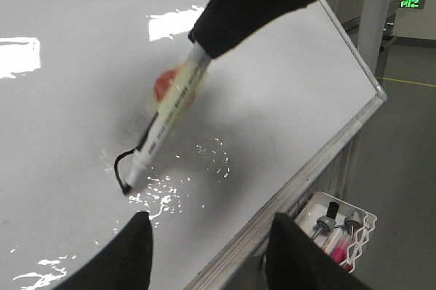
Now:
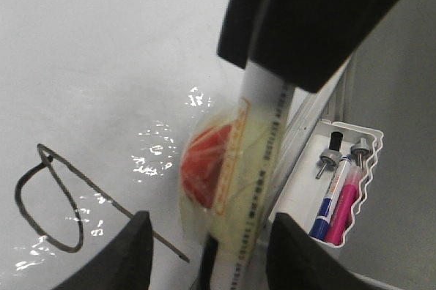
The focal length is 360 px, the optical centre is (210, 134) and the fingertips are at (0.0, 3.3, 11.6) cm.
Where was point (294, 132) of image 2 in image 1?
[298, 180]
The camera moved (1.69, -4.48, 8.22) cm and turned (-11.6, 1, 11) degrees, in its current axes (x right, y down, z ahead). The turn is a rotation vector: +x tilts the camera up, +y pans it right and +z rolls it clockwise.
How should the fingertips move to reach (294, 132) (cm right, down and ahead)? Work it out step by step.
Same point in image 1: (298, 180)
Lens distortion: small
With the camera's turn undone = (298, 180) rotated by (11.6, -1, -11) degrees = (291, 90)
Disparity in y = 90 - 132 = -42 px
Pixels from centre = 90 - 134 = -44 px
Depth = (focal length · move down - pixels from centre · move ahead) / disparity = (360 · (-4.48) - (-44) · 8.22) / (-42) = (-1612.8 - (-361.68)) / (-42) = -1251.12 / (-42) = 29.8 cm
Right of the camera = (x - centre x) · depth / focal length = (294 - 210) · 29.8 / 360 = 7.0 cm
Down from the camera = (y - centre y) · depth / focal length = (132 - 134) · 29.8 / 360 = -0.2 cm
From the fingertips = (right, down, depth) - fingertips = (7.0, -0.2, 29.8) - (0.0, 3.3, 11.6) = (7.0, -3.5, 18.2) cm
Between the fingers? no
